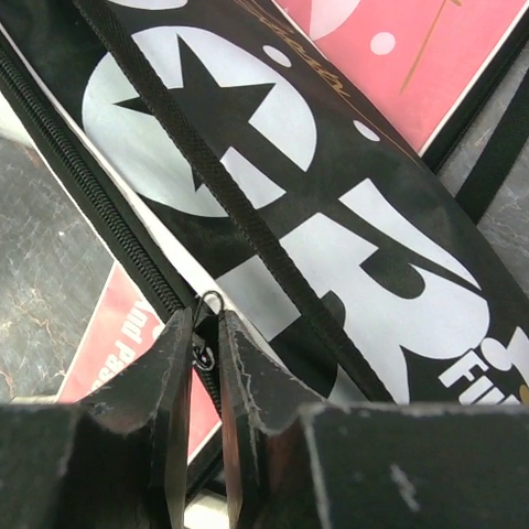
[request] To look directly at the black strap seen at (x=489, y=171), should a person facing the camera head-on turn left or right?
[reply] left
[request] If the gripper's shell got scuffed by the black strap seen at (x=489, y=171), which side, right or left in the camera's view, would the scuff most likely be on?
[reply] right
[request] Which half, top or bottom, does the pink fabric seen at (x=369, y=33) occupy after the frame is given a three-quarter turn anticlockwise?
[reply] bottom
